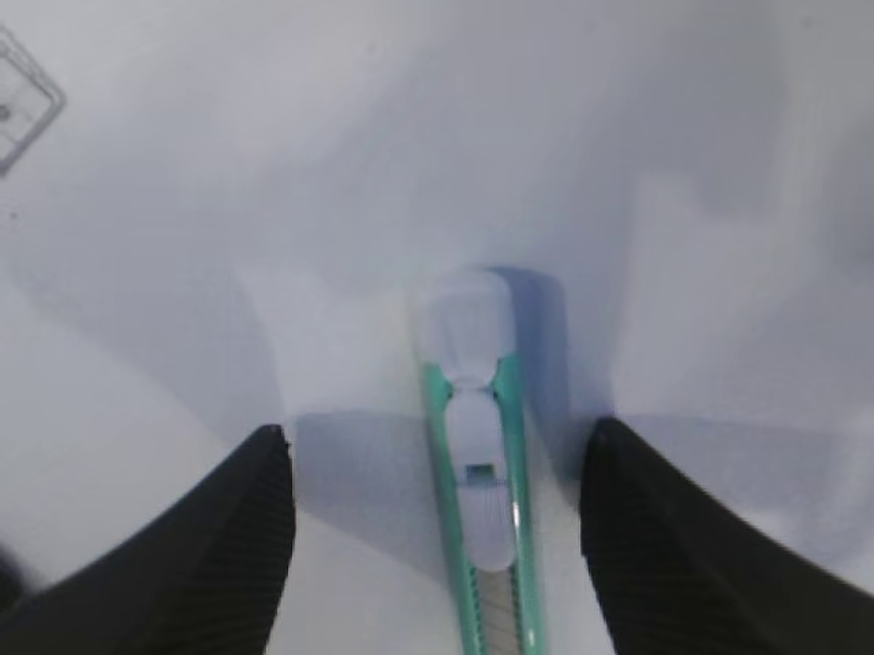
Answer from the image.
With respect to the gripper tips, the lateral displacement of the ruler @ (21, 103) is 2.6 in to the left.
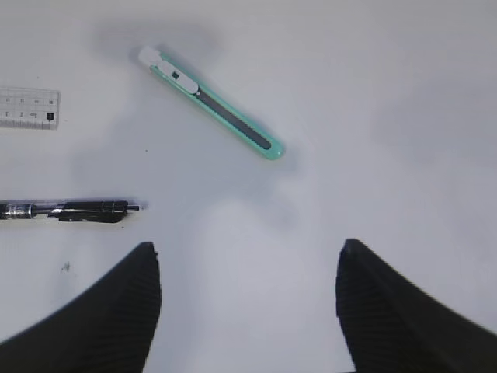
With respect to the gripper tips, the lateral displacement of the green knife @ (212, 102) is 0.9 in to the left.
